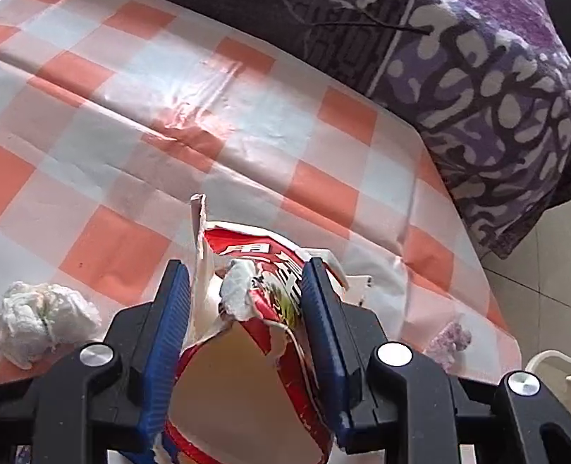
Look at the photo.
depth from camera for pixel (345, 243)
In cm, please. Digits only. 32.0
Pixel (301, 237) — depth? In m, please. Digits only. 0.310
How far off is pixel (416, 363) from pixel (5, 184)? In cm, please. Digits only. 29.2
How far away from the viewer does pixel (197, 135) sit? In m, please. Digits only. 0.319
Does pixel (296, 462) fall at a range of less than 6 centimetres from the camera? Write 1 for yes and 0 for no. 0
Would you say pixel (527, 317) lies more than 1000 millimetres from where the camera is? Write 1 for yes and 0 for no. 0
